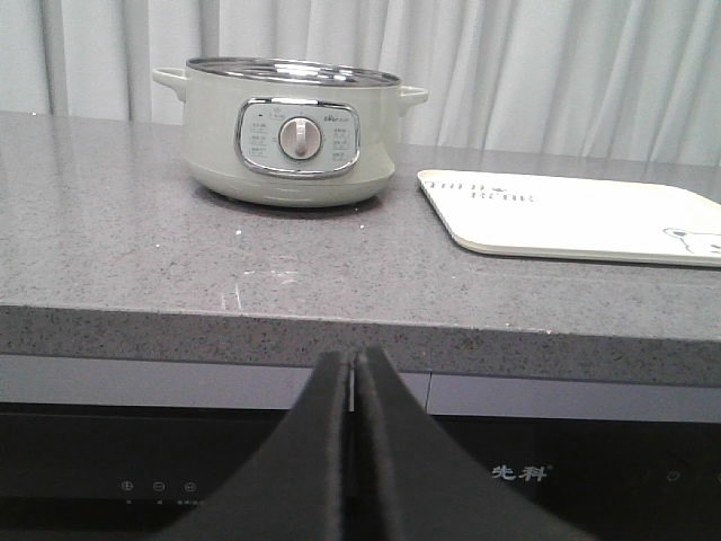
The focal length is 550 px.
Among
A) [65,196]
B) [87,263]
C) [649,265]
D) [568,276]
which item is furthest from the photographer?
[65,196]

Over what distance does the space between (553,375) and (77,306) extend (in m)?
0.338

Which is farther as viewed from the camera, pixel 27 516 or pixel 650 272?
pixel 650 272

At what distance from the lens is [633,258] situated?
521 millimetres

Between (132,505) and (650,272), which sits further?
(650,272)

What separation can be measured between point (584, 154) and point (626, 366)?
0.687 meters

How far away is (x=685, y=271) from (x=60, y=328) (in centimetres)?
52.7

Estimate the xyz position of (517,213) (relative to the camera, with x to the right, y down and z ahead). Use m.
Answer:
(0.195, -0.038, 0.631)

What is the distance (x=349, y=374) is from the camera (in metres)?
0.106

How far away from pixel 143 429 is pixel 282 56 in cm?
69.8

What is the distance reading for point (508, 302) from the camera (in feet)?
1.412

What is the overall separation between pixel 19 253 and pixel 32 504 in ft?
0.651

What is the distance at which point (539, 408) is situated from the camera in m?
0.436

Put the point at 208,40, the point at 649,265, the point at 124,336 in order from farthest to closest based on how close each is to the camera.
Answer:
the point at 208,40 > the point at 649,265 > the point at 124,336

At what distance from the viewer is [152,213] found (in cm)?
54.4

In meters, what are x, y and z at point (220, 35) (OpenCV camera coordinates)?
(-0.201, -0.341, 0.904)

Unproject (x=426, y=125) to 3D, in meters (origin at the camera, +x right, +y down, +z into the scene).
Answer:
(0.145, -0.215, 0.990)

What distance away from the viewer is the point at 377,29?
3.040 feet

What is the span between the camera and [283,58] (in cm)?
94.7

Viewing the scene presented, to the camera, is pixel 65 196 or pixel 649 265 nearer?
pixel 649 265

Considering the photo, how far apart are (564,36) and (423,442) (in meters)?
0.983

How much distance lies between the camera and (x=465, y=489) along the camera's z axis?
0.223 feet

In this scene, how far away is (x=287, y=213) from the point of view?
0.578 m
